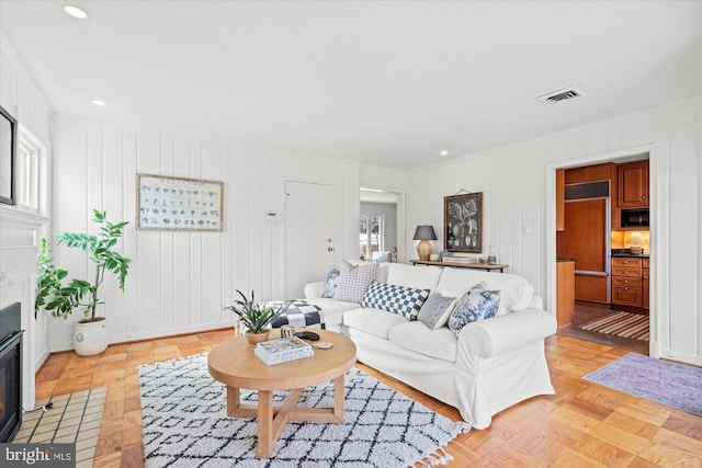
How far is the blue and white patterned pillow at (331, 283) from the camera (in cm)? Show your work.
Endpoints: (335, 268), (326, 298)
True size ≈ 35.0 cm
Size in the image = √((335 - 326)² + (298 - 268)²) = 31 px
Focal length ≈ 350 px
Depth = focal length × true size / size in the image = 350 × 35.0 / 31 = 395.2 cm
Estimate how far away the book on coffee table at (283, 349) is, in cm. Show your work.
Endpoints: (256, 356), (310, 344)
True size ≈ 31.2 cm
Size in the image = √((310 - 256)² + (356 - 344)²) = 55 px
Depth = focal length × true size / size in the image = 350 × 31.2 / 55 = 198.5 cm
